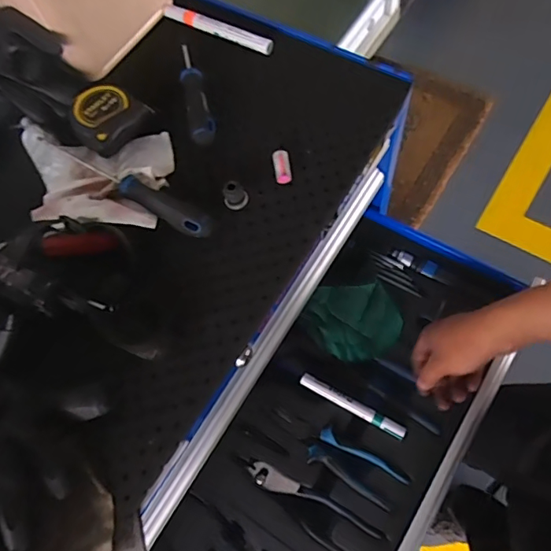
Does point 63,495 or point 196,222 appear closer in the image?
point 63,495

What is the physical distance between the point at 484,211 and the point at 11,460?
137.8cm

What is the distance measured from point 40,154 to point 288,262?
28.7 centimetres

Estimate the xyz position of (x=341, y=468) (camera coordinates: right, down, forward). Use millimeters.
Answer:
(81, 238, 608)

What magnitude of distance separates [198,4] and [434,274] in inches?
18.15

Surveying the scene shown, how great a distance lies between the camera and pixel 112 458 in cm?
40.7

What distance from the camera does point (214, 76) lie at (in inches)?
21.14

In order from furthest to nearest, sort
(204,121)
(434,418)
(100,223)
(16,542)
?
(434,418) > (204,121) > (100,223) > (16,542)

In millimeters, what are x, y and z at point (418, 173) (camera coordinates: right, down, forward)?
(432, -308, 1490)

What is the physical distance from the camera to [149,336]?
0.445 meters

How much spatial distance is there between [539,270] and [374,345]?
959 millimetres

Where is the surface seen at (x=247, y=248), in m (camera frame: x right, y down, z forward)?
(-0.027, -0.026, 0.475)

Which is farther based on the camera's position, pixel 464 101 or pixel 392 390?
pixel 464 101

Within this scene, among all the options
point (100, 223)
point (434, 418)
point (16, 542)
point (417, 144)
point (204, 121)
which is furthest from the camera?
point (417, 144)

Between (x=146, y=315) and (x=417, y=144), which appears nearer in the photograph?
(x=146, y=315)

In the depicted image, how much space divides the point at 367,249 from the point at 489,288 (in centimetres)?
17.3

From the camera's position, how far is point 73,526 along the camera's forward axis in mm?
386

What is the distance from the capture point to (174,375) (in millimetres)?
432

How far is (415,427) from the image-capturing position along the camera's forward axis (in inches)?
24.13

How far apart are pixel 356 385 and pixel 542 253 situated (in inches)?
39.82

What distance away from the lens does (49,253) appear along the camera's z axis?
0.439 meters

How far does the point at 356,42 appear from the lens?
1742mm

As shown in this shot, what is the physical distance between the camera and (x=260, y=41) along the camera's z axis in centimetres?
55.3
